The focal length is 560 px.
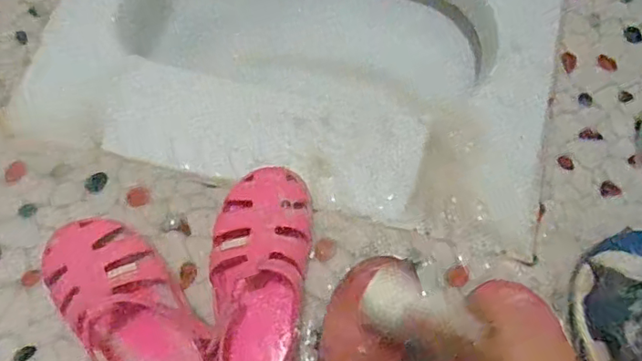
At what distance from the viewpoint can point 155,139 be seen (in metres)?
0.544

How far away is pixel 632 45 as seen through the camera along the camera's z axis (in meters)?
0.553

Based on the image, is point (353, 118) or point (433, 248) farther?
point (353, 118)

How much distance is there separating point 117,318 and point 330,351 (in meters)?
0.173

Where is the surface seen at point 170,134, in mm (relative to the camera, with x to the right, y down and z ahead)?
(-141, -44, 545)

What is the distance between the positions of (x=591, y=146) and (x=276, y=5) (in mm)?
384

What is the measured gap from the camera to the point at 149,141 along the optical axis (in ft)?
1.785

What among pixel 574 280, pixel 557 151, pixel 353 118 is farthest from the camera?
pixel 353 118

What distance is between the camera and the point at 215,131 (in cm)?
54.8

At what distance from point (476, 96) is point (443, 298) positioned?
210mm

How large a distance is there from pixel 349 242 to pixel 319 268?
36mm

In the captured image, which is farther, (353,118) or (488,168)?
(353,118)

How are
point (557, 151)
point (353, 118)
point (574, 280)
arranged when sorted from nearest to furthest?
point (574, 280) → point (557, 151) → point (353, 118)

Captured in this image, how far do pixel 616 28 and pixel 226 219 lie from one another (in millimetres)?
438

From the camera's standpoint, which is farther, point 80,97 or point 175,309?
point 80,97

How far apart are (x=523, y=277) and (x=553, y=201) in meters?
0.079

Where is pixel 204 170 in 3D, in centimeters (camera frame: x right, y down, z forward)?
(-10.5, -1.0, 53.0)

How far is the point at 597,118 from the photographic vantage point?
20.51 inches

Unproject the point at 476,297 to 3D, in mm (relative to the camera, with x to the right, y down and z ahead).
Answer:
(135, 101, 477)

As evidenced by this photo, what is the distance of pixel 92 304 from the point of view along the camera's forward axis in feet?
1.533

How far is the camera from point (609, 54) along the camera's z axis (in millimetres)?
550

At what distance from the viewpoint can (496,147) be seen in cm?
52.4

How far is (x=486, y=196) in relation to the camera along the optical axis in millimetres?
509
